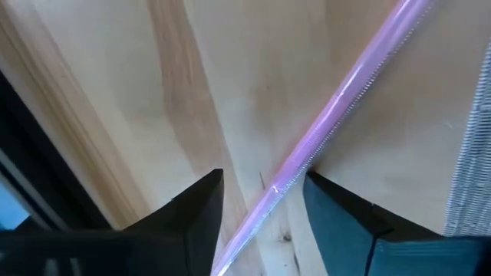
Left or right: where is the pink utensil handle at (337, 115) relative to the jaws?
Pretty sure it's right.
